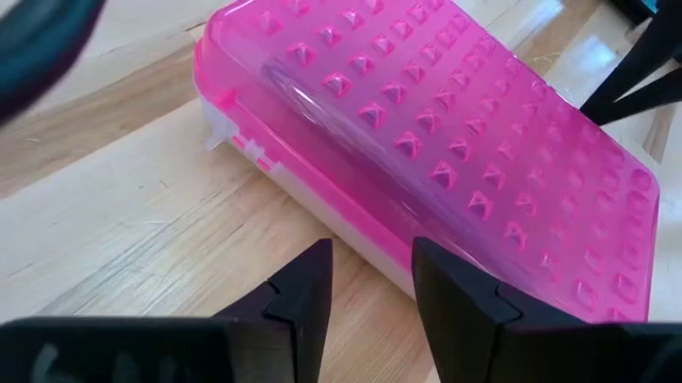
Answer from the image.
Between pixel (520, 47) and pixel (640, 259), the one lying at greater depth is pixel (520, 47).
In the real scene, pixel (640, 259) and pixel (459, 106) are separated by 4.0 inches, point to point.
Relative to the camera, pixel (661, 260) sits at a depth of 10.0 inches.
